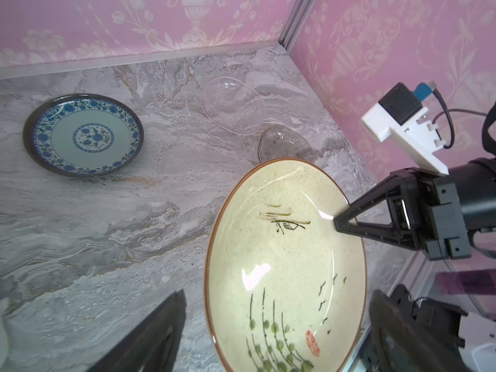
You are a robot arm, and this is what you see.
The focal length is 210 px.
Prompt: Someone sees this photo directly on a screen. Which half, right or left, should they look at to find the part of the small blue-patterned plate at (83,135)?
A) left
B) right
Response: A) left

Prompt: For someone looking through this camera's viewfinder, is the small blue-patterned plate at (83,135) on their right or left?
A) left
B) right
Response: A) left

